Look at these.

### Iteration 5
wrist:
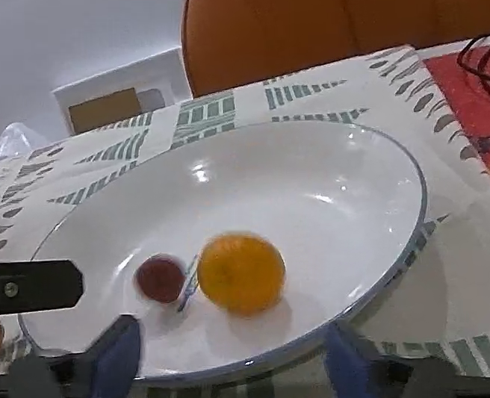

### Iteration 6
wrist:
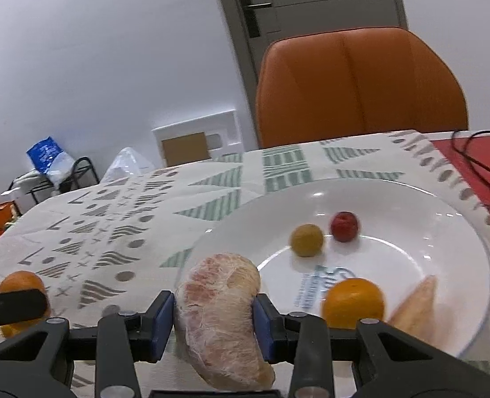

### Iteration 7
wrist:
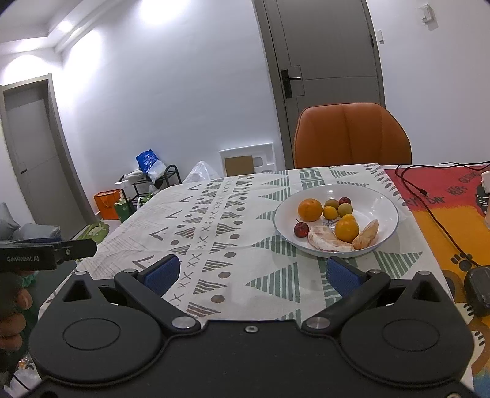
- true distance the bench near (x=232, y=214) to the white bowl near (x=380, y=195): 29.9 cm
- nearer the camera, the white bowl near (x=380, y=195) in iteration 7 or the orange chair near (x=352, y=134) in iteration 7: the white bowl
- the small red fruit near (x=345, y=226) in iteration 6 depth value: 25.6 cm
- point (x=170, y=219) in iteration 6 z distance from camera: 36.6 cm
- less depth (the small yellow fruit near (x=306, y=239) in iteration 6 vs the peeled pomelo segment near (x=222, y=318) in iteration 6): the peeled pomelo segment
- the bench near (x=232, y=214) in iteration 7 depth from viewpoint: 48.5 cm
